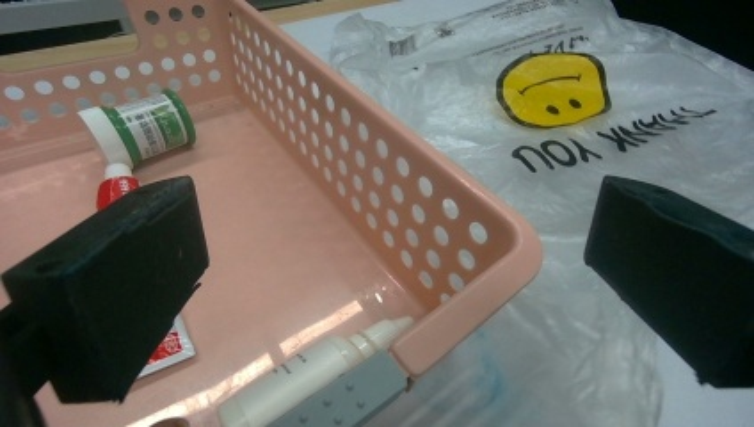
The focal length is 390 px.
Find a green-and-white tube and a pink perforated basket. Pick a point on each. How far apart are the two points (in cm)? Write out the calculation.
Green-and-white tube: pixel (141, 128), depth ≈ 23.2 cm
Pink perforated basket: pixel (463, 233), depth ≈ 15.1 cm
Gap across the image ≈ 18.6 cm
Depth gap = 23.2 − 15.1 = 8.1 cm
Straight-line distance = √(gap across the image² + depth gap²) = √(18.6² + 8.1²) = 20.3 cm
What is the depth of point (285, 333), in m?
0.18
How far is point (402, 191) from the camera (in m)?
0.17
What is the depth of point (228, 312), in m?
0.19
